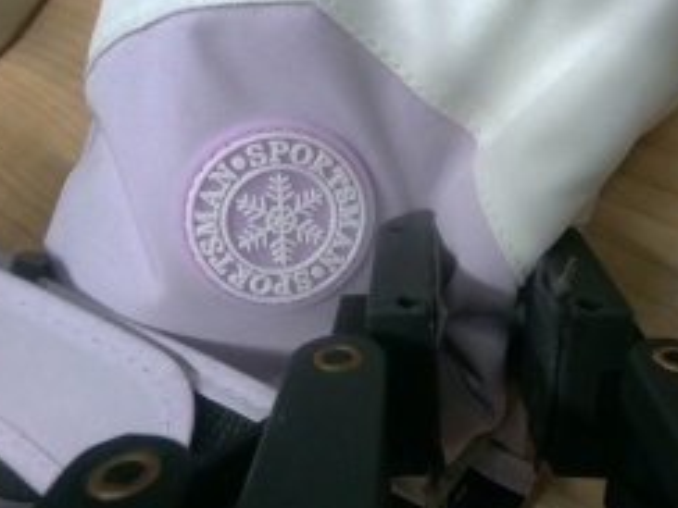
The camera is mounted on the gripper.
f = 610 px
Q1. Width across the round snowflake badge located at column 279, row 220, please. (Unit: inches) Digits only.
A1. 1.0

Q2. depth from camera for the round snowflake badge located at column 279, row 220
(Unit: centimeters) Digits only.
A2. 8.9

